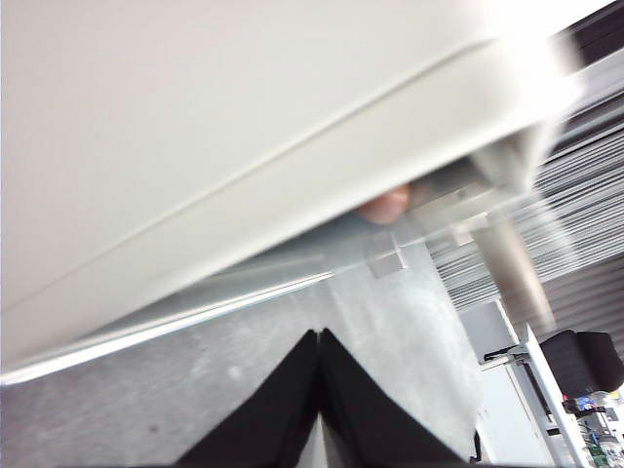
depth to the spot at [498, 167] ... 15.3 cm
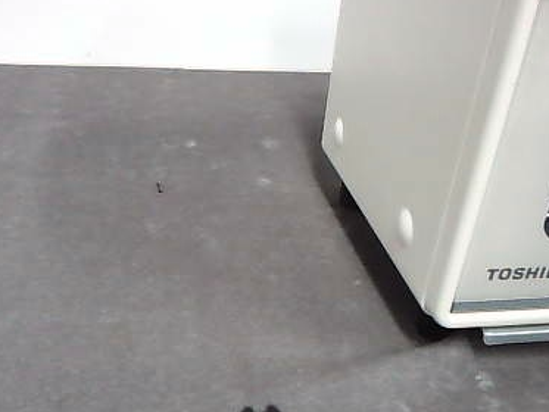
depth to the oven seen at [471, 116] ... 26.7 cm
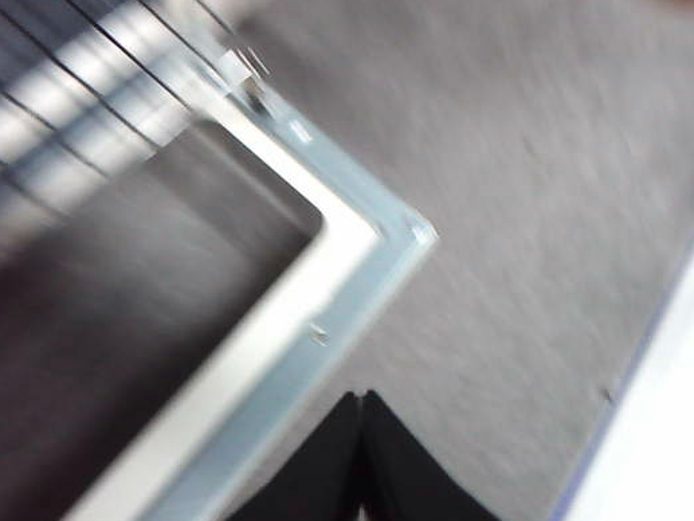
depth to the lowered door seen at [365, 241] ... 30.3 cm
